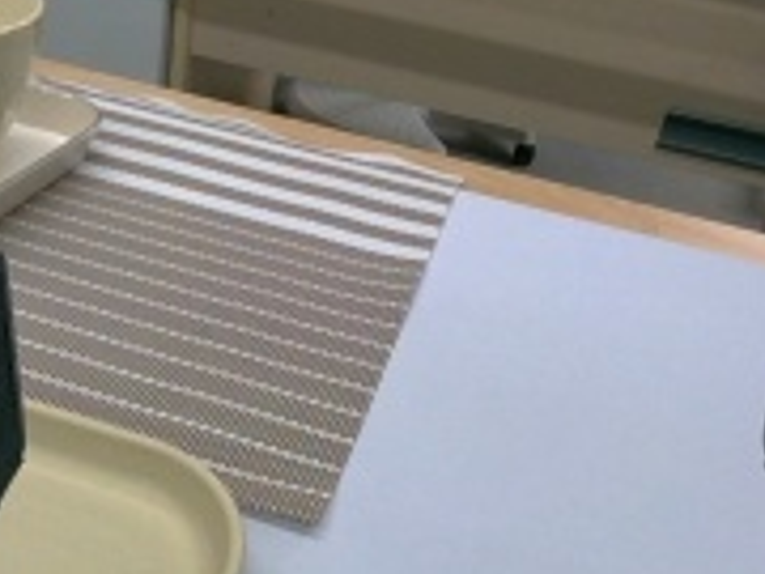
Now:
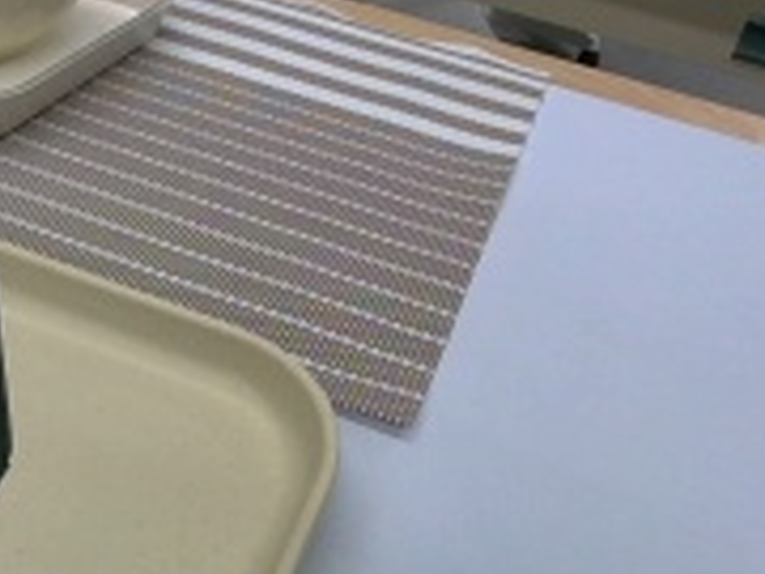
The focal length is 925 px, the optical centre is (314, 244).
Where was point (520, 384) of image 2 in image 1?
[423, 477]
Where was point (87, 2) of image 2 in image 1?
[18, 130]
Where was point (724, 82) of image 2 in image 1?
[649, 172]
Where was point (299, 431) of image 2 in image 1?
[207, 532]
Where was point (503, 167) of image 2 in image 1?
[414, 271]
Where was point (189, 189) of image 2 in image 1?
[112, 306]
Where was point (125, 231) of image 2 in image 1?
[49, 350]
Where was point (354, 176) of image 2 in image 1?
[271, 286]
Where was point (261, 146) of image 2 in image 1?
[182, 262]
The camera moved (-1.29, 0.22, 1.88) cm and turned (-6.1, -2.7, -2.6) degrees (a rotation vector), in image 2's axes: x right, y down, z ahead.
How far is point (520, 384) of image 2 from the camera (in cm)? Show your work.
In image 1: (423, 477)
Lens distortion: small
Without the rotation = (423, 477) rotated by (6.1, 2.7, 2.6) degrees = (456, 381)
Parallax in x = 456 - 520 = -64 px
Pixels from centre = 456 - 314 = 142 px
Depth = (focal length * move right - pixels from centre * move ahead) / parallax = (925 * (-1.29) - 142 * 1.88) / (-64) = (-1193.25 - 266.96) / (-64) = -1460.21 / (-64) = 22.8 cm
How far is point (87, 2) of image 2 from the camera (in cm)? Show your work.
In image 1: (18, 130)
Lens distortion: small
Without the rotation = (18, 130) rotated by (6.1, 2.7, 2.6) degrees = (68, 18)
Parallax in x = 68 - 87 = -19 px
Pixels from centre = 68 - 314 = -246 px
Depth = (focal length * move right - pixels from centre * move ahead) / parallax = (925 * (-1.29) - (-246) * 1.88) / (-19) = (-1193.25 - (-462.48)) / (-19) = -730.77 / (-19) = 38.5 cm
